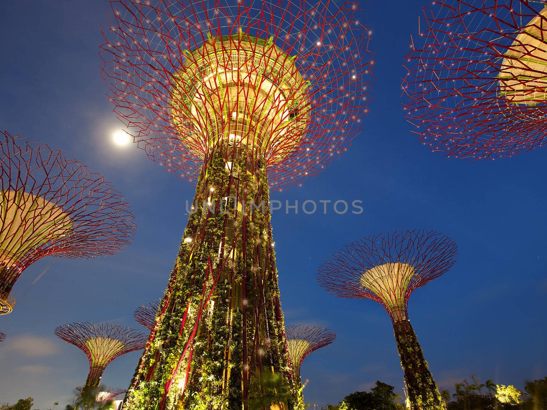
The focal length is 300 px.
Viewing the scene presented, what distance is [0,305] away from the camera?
13.1 m

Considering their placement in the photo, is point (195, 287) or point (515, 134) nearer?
point (195, 287)

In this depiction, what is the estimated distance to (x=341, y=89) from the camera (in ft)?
34.2

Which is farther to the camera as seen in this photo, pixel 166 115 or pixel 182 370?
pixel 166 115

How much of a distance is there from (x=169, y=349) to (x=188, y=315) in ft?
2.58

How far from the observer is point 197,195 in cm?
928

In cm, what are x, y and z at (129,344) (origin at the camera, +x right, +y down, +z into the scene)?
(-1287, 1244, 2671)

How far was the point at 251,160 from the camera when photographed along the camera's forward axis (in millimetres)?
9763

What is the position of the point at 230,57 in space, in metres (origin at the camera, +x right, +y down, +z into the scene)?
(-1.25, -4.26, 8.64)

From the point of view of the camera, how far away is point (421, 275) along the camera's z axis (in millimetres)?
17431

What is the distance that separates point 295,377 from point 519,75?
963cm

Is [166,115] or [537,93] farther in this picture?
[166,115]

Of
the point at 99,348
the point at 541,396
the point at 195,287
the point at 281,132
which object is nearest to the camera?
the point at 195,287

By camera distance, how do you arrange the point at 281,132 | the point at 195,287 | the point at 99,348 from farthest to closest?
the point at 99,348
the point at 281,132
the point at 195,287

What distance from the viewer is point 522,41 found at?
7.53 meters

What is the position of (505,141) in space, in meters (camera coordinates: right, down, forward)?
(7.33, -2.02, 9.51)

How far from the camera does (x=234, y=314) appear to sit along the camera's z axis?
286 inches

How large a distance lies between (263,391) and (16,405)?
86.0ft

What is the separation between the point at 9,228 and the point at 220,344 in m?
12.8

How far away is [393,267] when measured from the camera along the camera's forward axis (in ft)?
58.7

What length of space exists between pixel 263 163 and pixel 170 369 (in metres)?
6.50

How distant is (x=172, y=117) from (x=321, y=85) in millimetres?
5279

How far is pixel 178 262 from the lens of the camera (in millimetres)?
8252
